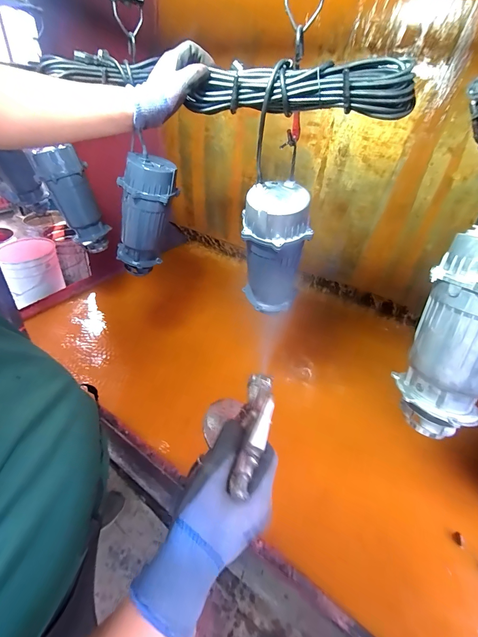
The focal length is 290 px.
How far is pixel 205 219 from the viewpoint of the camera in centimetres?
166.2

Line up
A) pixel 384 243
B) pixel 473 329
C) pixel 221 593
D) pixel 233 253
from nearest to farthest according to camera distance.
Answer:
pixel 473 329, pixel 221 593, pixel 384 243, pixel 233 253

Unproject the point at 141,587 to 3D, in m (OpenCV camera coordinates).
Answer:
(-0.080, 0.211, 0.269)

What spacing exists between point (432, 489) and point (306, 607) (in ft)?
1.650

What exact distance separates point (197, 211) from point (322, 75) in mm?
1342

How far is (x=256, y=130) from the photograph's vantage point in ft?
3.797

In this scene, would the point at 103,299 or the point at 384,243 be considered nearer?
the point at 384,243

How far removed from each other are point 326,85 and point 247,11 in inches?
49.24

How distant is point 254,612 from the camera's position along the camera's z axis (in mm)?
1189

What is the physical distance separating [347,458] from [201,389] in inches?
24.70

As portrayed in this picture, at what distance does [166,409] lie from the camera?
1248 millimetres

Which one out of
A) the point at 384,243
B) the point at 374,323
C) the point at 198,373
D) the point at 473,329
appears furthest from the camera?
the point at 374,323

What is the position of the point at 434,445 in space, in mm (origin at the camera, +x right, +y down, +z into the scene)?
(668, 409, 1094)

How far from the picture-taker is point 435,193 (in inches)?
40.44

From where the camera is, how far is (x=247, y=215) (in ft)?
1.947

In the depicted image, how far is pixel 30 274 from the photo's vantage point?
1468mm

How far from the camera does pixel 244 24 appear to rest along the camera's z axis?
1.138 metres

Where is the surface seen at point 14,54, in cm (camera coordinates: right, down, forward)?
(-121.0, -143.3, 128.8)

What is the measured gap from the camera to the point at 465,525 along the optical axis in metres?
0.949

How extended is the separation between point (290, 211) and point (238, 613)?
1382mm

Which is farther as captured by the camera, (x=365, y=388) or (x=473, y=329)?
(x=365, y=388)

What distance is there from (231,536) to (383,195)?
4.093ft

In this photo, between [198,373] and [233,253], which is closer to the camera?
[198,373]
